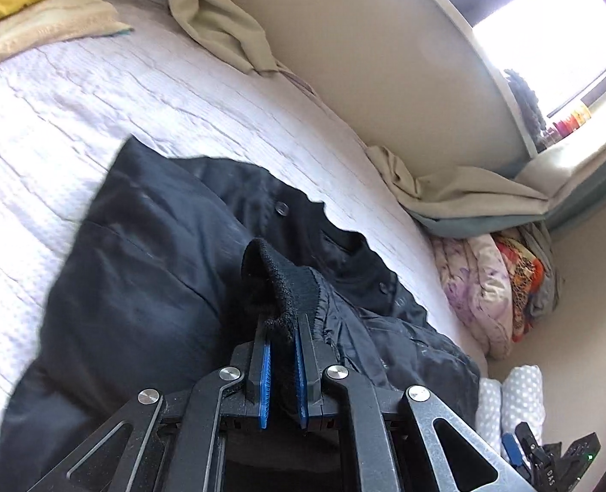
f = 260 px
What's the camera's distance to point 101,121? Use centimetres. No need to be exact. Around 21 centimetres.
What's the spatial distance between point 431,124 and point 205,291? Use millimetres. Roughly 862 millimetres.
